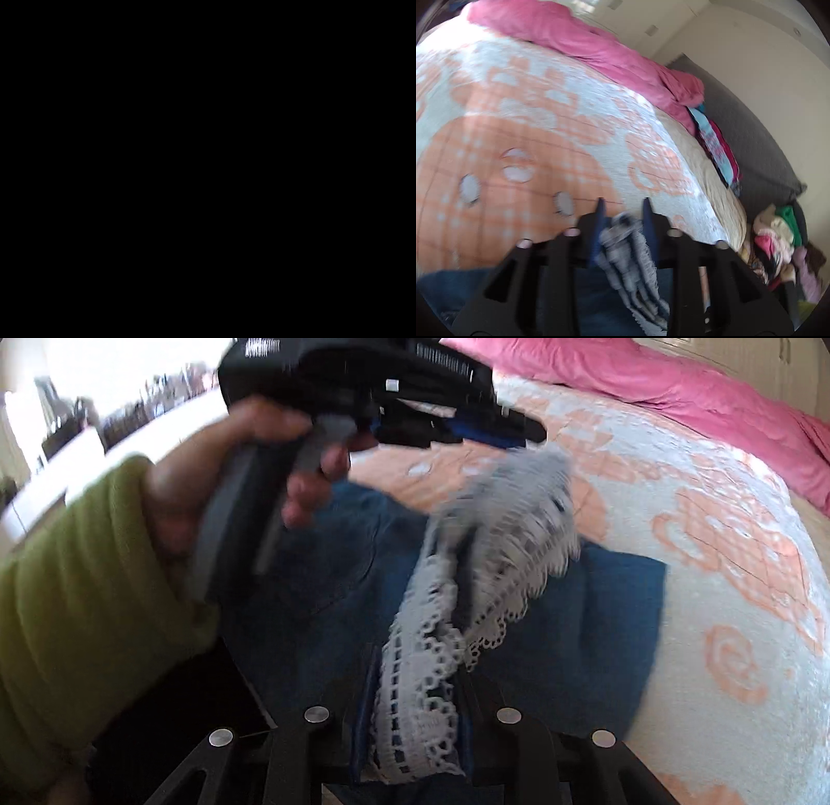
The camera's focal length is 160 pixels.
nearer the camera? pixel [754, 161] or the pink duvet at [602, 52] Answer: the pink duvet at [602, 52]
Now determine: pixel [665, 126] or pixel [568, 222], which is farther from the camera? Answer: pixel [665, 126]
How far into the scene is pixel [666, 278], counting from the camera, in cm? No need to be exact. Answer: about 17 centimetres
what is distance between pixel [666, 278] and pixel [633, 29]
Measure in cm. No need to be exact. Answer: about 290 centimetres
